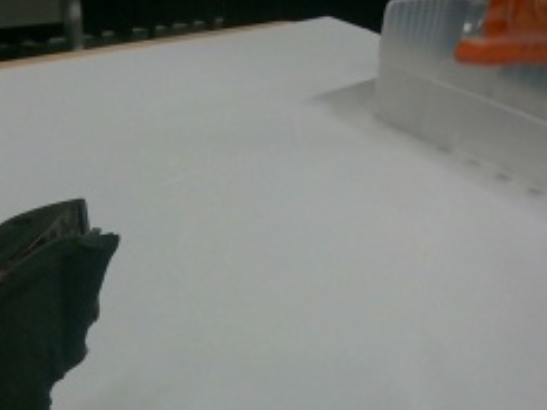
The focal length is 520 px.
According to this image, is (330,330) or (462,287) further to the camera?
(462,287)

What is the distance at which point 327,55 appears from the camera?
0.579 meters

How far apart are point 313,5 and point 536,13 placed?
1.105m

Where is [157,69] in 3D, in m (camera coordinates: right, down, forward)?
(-0.106, -0.124, 0.477)

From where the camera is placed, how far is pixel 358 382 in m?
0.211

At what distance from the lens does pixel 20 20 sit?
171.1cm

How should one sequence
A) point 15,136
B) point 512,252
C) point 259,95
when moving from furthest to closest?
point 259,95 > point 15,136 > point 512,252

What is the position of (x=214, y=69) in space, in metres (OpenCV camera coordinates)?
(-0.056, -0.129, 0.495)

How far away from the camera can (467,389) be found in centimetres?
21.4

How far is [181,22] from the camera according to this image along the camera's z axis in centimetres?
265.6

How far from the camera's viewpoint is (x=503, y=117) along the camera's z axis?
356 millimetres

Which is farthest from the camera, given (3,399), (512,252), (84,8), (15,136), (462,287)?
(84,8)

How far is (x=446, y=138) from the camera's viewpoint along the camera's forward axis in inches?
15.69

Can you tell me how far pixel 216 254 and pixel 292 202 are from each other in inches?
2.72

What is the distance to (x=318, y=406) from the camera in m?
0.200

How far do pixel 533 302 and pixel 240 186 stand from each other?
0.183m

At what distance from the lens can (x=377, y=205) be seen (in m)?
0.328

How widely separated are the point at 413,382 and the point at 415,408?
0.49 inches

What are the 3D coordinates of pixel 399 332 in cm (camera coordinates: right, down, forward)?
(5.9, 6.0, 23.7)

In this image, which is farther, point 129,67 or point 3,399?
point 129,67

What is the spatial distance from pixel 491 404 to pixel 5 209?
0.844ft

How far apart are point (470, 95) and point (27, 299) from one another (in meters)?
0.356
